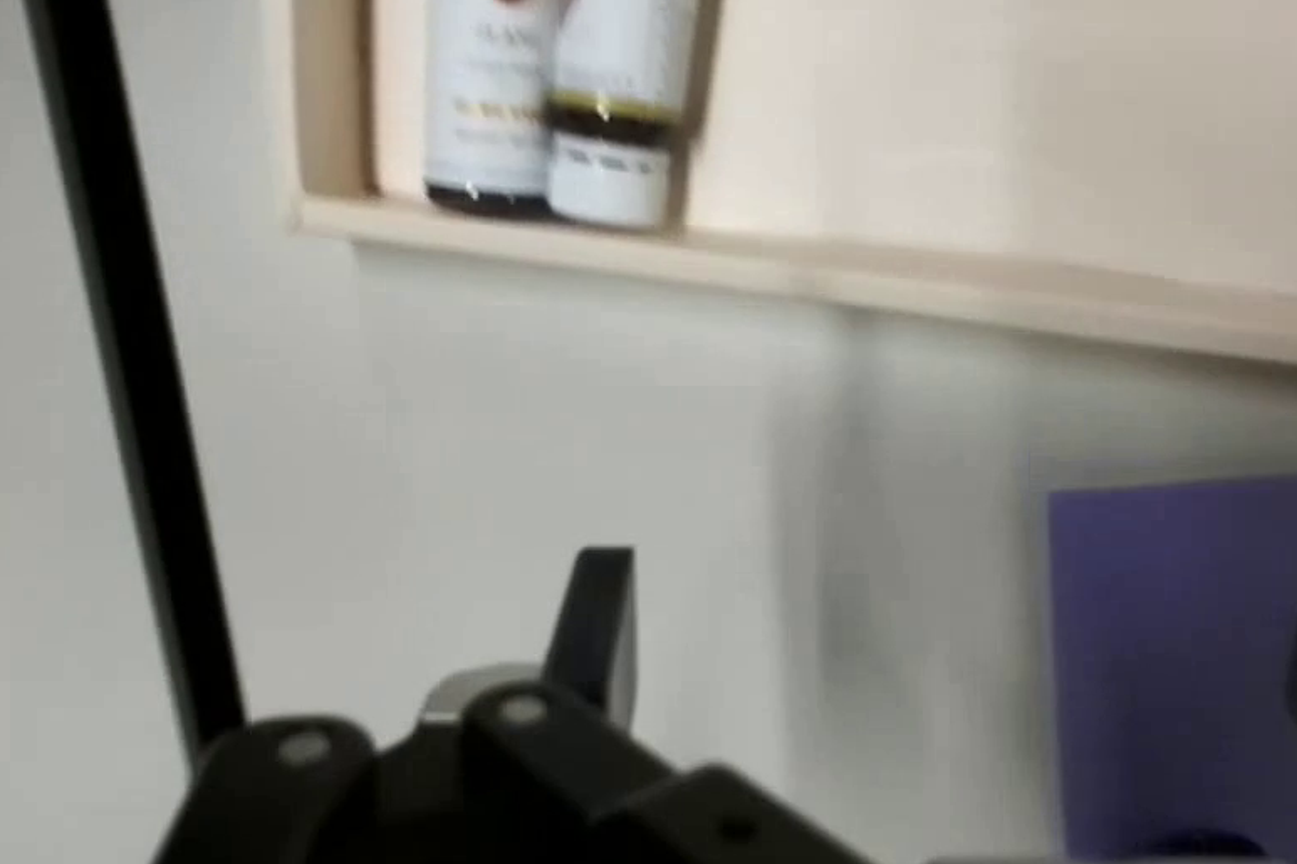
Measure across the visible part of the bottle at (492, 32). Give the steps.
Actual span: about 2.3 cm
Opposite edges: (429, 30), (556, 34)
Span in the image = sqrt((556 - 429)^2 + (34 - 30)^2) = 127 px
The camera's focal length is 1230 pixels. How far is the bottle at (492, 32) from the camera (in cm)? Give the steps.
Depth = focal length * actual span / span in the image = 1230 * 2.3 / 127 = 22.3 cm
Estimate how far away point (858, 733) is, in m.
0.268
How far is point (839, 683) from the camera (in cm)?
26.6
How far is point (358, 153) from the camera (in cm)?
25.0
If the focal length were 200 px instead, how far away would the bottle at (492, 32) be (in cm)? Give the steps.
Depth = focal length * actual span / span in the image = 200 * 2.3 / 127 = 3.6 cm
